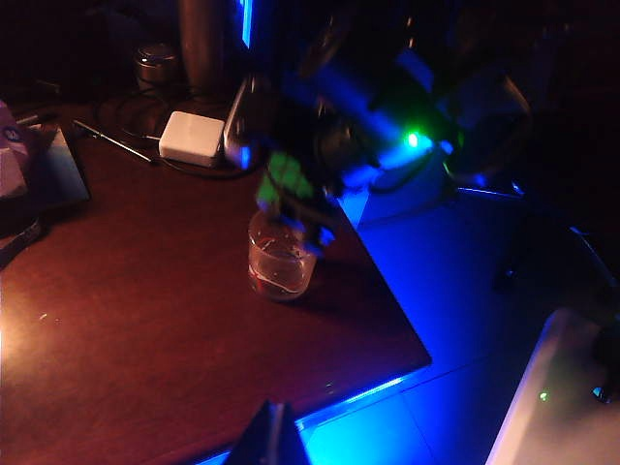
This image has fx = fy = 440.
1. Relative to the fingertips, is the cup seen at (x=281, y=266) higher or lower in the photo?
Higher.
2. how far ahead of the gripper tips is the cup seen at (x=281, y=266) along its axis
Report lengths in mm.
320 mm.
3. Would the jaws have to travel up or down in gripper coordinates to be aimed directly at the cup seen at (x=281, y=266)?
Down.
